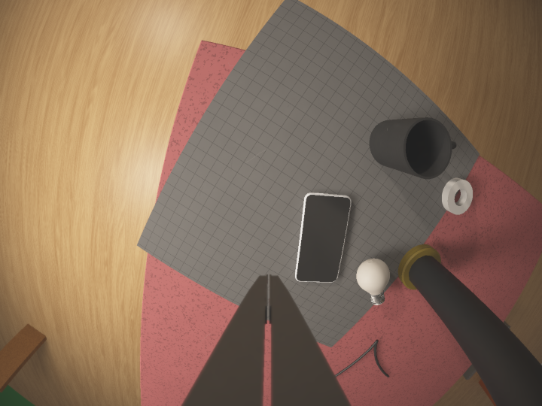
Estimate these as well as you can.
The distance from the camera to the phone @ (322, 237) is forty-one centimetres.
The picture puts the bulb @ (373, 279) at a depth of thirty-eight centimetres.
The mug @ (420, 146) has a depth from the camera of thirty-four centimetres.
